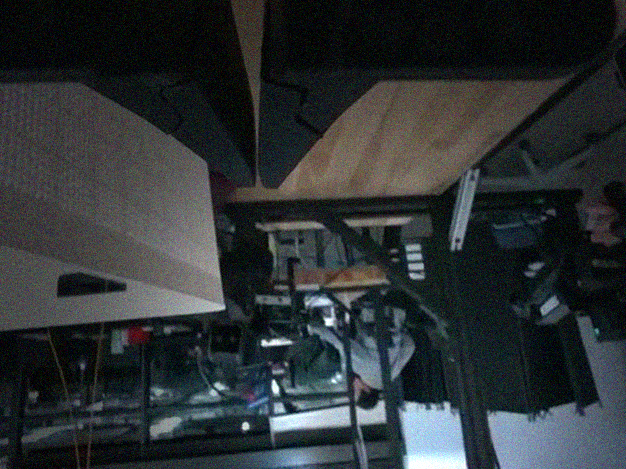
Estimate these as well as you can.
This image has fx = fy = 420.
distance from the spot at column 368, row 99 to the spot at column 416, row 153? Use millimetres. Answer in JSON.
{"value_mm": 170}

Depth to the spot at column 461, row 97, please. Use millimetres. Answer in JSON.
{"value_mm": 476}

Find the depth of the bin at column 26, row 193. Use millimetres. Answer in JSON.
{"value_mm": 154}

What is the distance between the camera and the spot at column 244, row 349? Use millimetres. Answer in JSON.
{"value_mm": 587}

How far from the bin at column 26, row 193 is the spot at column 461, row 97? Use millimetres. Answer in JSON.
{"value_mm": 442}

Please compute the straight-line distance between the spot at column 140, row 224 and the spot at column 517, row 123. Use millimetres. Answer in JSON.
{"value_mm": 493}

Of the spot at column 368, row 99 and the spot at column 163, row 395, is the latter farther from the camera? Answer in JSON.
{"value": true}

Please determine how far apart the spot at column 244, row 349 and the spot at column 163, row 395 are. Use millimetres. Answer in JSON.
{"value_mm": 3931}

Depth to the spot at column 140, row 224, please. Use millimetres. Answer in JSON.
{"value_mm": 231}

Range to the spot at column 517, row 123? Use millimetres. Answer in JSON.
{"value_mm": 548}

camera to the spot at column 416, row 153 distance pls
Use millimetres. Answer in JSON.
{"value_mm": 608}

